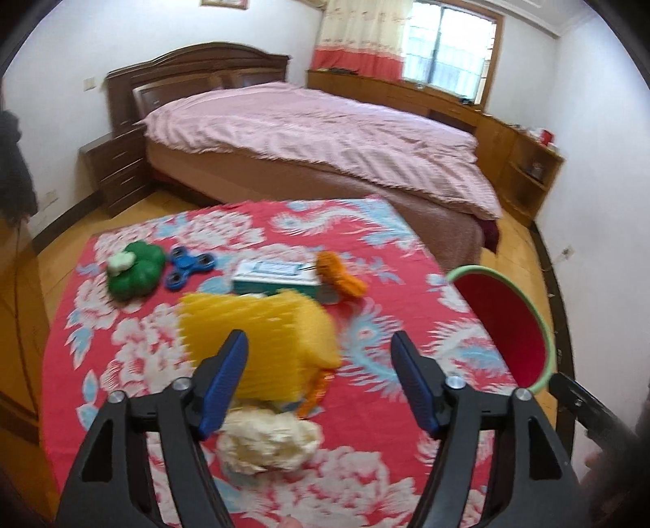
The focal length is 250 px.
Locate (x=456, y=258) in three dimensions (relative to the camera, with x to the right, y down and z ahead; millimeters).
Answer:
(431, -33, 725)

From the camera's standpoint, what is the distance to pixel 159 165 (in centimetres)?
121.0

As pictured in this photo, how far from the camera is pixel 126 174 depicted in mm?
1153

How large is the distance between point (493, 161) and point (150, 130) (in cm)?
309.1

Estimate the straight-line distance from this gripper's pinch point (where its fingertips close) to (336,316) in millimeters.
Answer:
134

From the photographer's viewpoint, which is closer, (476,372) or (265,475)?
(265,475)

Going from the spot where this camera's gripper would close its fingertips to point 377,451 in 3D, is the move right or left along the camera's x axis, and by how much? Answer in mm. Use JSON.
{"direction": "right", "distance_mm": 47}

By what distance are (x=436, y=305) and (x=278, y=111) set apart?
1524 millimetres

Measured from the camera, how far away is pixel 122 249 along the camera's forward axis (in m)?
0.294

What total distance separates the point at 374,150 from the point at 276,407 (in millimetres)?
852

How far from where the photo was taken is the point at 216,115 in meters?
1.176

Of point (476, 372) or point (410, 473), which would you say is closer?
point (410, 473)

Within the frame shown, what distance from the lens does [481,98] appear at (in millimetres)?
2082

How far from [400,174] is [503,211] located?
192.7 cm

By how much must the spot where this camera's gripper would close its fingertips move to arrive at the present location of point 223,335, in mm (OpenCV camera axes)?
(-58, 4, 5)

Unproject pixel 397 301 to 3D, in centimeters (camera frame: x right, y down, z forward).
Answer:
(8.9, 3.9, 28.6)

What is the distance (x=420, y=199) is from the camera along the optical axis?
71.0 cm

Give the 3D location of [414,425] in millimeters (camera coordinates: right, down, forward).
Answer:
(84, 141, 182)

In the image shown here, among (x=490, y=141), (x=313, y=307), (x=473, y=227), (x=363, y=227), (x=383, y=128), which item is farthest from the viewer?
(x=490, y=141)

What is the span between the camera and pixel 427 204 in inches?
27.65

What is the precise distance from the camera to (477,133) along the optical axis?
2099 mm

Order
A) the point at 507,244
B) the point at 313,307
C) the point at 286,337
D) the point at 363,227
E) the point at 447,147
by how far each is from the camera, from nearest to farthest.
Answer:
the point at 286,337, the point at 313,307, the point at 363,227, the point at 447,147, the point at 507,244

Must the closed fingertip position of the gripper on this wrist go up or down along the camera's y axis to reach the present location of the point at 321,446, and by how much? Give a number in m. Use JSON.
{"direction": "down", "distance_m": 0.110}

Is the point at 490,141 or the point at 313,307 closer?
the point at 313,307

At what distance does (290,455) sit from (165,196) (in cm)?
174.7

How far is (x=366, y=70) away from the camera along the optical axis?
7.908ft

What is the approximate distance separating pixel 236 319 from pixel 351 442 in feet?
0.464
